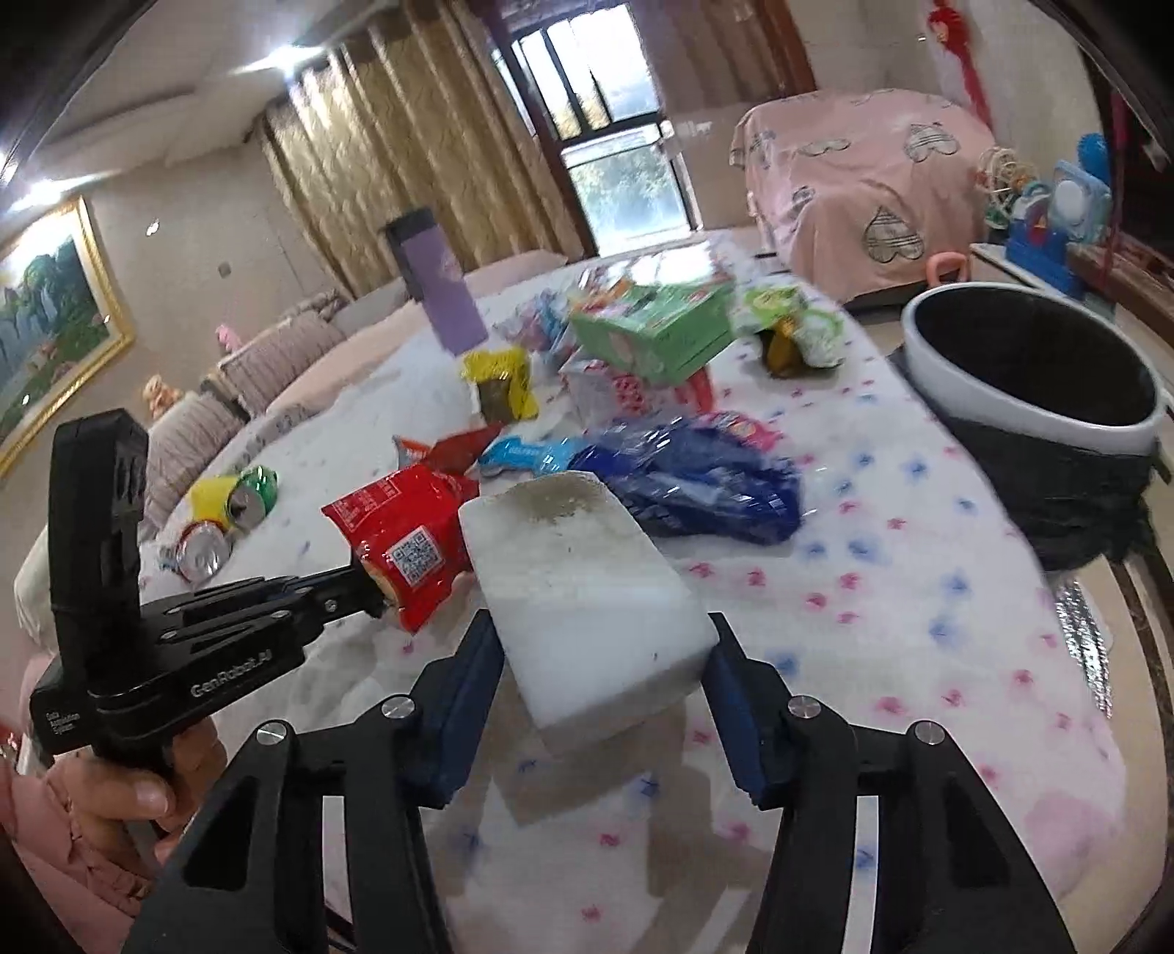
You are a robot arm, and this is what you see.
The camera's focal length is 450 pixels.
Operator: Can I get the width of the white foam block?
Robot: Approximately 0.047m.
Operator: Next: the green box or the white foam block, which is closer to the camera?
Robot: The white foam block.
Operator: Nearer to camera: the yellow wrapper at pixel (503, 378), or the blue wrapper at pixel (705, 477)?
Robot: The blue wrapper.
Operator: At what distance from the camera does the tall purple cup appear?
Robot: Approximately 0.466m.
